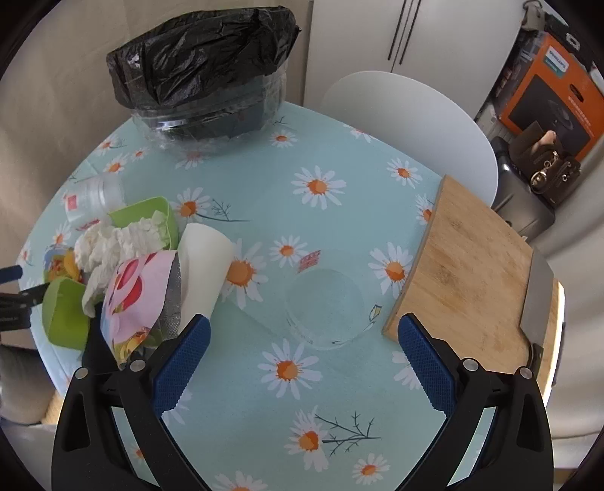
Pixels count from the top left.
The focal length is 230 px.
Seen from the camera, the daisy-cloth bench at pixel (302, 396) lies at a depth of 17.9 cm.
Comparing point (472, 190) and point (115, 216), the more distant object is point (472, 190).
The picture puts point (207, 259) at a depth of 17.4 cm.
